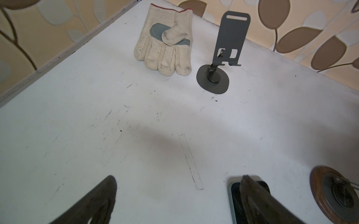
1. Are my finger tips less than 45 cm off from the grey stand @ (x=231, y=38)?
Yep.
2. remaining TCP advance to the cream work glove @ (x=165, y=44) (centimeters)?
28.6 cm.
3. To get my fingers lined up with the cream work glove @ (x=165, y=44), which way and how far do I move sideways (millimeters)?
34 mm to the left.
